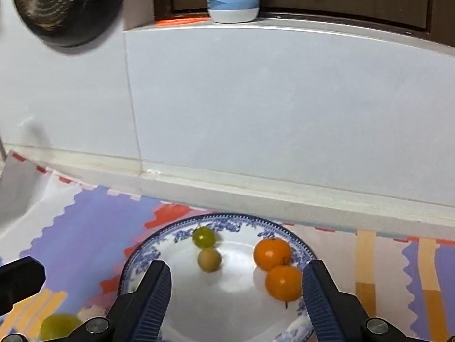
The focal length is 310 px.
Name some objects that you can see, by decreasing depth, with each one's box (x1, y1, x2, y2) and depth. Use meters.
1. green grape: [192, 226, 216, 249], 0.352 m
2. orange fruit: [253, 238, 292, 271], 0.314 m
3. orange fruit: [265, 265, 302, 303], 0.281 m
4. green grape: [39, 313, 82, 341], 0.214 m

